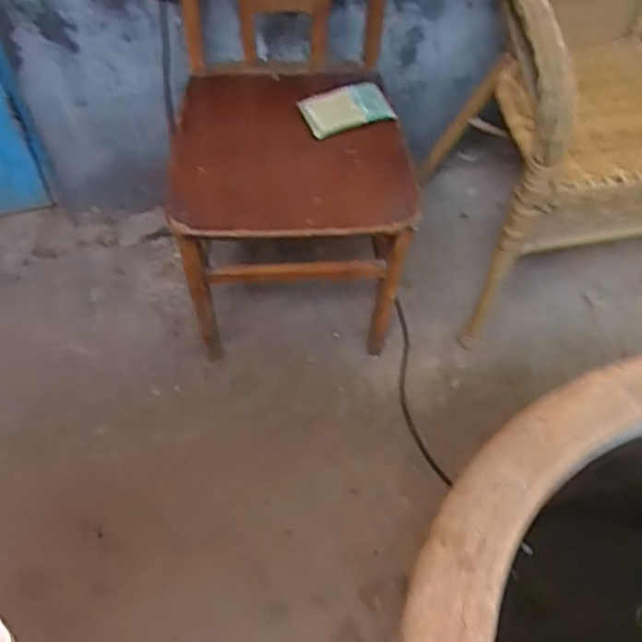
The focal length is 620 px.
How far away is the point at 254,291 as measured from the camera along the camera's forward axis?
1.250 m

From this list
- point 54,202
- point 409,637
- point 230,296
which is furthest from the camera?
point 54,202

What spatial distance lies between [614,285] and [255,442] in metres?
0.882

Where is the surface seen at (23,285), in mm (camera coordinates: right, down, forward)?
(-616, -74, 1279)

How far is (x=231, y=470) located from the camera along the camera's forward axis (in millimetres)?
1068

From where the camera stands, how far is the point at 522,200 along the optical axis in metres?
0.960

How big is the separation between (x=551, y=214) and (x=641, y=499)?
1.495ft

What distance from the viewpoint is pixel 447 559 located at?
1.483 feet

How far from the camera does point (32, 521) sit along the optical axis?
3.259 ft

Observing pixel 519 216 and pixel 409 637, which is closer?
pixel 409 637

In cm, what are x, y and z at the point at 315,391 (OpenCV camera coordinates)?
(-1.0, 13.4, 117.2)

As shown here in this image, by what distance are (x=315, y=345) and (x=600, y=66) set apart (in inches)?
30.15

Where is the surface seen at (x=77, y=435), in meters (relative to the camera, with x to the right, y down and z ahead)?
(-0.432, 0.203, 1.094)

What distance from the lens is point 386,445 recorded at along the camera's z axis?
1117 millimetres

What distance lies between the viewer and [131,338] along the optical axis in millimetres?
1216

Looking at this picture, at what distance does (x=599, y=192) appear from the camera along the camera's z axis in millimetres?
988

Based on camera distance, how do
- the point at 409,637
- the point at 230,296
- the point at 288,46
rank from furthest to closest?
the point at 230,296 > the point at 288,46 > the point at 409,637

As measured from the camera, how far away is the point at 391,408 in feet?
3.820

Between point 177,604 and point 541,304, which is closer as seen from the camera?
point 177,604

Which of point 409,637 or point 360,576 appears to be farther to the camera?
point 360,576

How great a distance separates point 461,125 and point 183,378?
81.7cm

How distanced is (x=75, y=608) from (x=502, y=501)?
2.467ft

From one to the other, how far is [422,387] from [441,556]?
0.759 m
